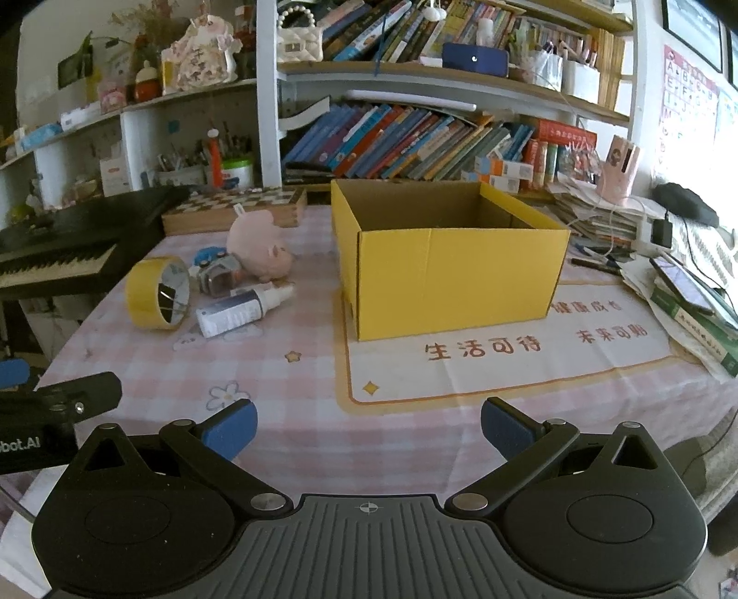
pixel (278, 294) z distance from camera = 38.3 cm
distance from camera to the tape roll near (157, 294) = 30.9 cm
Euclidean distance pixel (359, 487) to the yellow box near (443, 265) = 22.3 cm
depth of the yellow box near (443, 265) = 32.6 cm
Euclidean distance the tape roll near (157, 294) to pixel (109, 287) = 29.4 cm
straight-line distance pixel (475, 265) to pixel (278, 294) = 21.8 cm
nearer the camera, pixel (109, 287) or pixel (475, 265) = pixel (475, 265)
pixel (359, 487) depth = 28.5 cm
